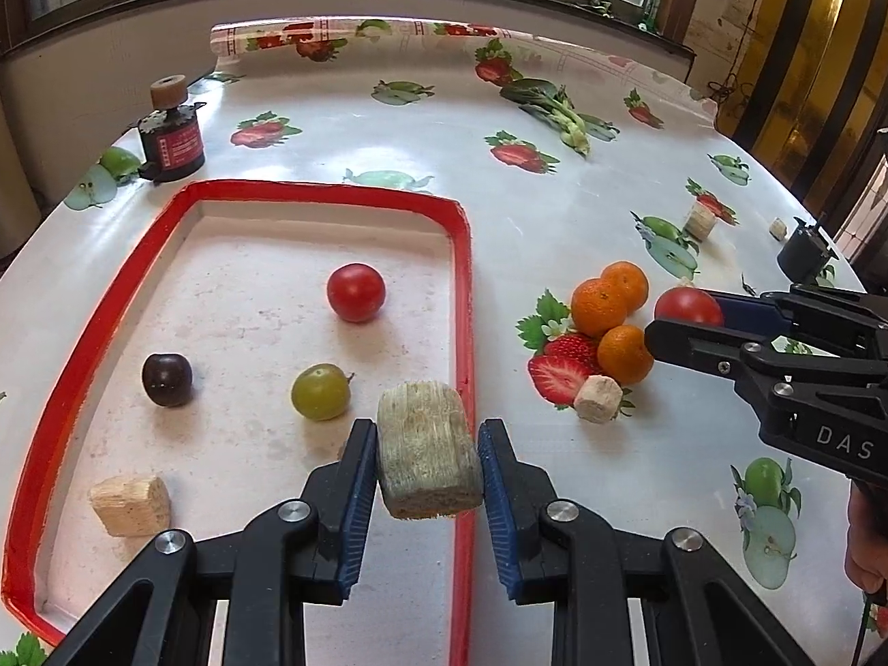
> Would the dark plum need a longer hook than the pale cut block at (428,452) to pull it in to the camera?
yes
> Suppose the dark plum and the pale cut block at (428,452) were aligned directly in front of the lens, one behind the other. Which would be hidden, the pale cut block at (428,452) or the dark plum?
the dark plum
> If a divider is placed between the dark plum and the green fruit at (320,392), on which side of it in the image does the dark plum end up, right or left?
left
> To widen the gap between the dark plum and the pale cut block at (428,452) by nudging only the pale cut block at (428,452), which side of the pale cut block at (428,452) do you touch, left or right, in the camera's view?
left
